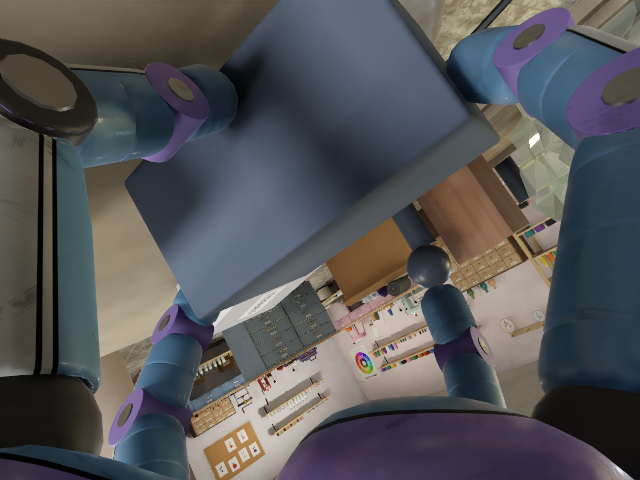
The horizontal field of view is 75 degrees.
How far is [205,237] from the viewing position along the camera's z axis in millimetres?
164

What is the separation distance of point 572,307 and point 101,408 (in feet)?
8.07

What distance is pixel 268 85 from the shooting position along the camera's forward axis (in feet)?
0.47

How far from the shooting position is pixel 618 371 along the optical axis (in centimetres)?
5.1

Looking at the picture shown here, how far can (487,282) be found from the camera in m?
5.41

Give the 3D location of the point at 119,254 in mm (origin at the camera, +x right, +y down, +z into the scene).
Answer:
(-159, 11, 332)

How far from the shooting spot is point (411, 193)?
18.3 centimetres

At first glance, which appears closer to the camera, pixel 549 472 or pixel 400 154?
pixel 549 472

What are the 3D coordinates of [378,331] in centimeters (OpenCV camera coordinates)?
(99.8, 156.1, 714.5)

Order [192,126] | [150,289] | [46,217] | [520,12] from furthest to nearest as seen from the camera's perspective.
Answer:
[520,12], [150,289], [192,126], [46,217]

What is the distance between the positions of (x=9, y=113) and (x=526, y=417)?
8.6 centimetres

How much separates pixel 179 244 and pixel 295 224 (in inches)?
2.23

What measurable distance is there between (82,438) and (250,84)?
0.12 metres

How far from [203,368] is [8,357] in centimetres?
711.2

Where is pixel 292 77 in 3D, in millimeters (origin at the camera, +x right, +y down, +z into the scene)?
(-9, -53, 137)

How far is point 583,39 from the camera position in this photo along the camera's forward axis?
9.2cm

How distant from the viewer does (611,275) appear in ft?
0.19

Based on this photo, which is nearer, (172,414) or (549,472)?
(549,472)

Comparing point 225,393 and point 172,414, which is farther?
point 225,393

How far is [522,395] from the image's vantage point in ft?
14.12

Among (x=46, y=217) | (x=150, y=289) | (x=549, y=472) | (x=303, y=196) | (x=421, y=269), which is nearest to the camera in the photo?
(x=549, y=472)

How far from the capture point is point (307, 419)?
23.207 ft

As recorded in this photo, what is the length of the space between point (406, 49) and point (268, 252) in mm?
80
